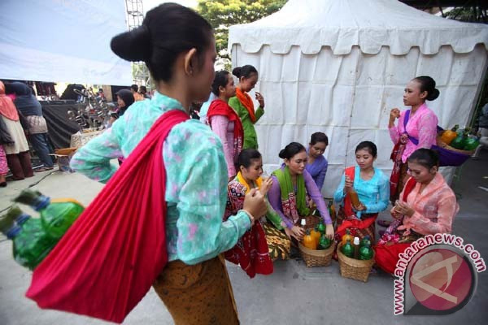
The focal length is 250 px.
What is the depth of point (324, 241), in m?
2.160
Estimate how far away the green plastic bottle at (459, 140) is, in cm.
235.2
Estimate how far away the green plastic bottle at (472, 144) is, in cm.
229.5
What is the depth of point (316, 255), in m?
2.152
